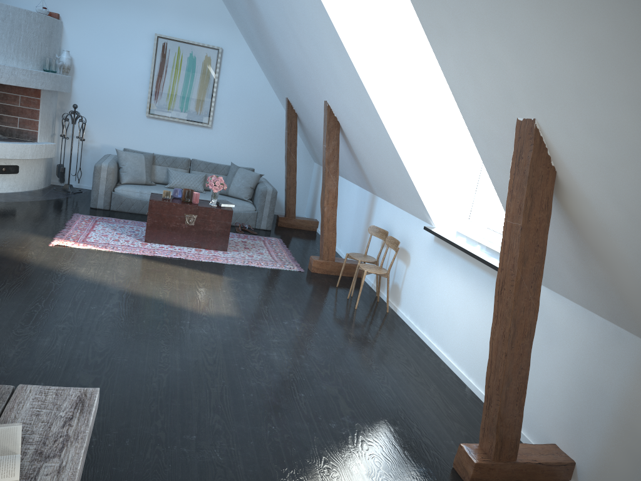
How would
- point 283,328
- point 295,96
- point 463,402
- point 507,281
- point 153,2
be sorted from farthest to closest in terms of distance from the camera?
point 153,2
point 295,96
point 283,328
point 463,402
point 507,281

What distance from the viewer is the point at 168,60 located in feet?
26.8

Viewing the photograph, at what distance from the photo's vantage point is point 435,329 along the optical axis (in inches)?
183

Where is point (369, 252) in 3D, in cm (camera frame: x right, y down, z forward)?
(56, 13, 629)

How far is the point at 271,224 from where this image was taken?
7.91 meters

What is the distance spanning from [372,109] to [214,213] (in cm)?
249

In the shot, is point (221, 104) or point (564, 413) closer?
point (564, 413)

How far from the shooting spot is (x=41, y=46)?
725 cm

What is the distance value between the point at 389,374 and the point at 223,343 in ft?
3.99

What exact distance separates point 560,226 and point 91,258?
4.23m

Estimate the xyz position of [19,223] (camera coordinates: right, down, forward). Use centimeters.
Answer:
(-323, -18, 597)

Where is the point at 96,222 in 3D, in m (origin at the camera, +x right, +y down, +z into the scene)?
(-2.67, -0.22, 6.61)

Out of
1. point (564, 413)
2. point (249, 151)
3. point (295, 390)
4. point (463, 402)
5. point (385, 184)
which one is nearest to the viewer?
point (564, 413)

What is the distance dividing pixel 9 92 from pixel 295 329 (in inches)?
215

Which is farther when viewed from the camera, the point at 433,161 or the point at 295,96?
the point at 295,96

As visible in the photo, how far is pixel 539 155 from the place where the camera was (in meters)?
2.48

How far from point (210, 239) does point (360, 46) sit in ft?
9.77

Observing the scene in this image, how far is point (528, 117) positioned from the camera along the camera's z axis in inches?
97.7

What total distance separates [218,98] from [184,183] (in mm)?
1568

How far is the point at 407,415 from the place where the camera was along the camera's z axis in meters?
3.49

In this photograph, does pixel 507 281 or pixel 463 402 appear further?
pixel 463 402

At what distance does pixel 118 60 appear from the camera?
803cm

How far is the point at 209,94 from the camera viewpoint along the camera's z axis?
8.42m
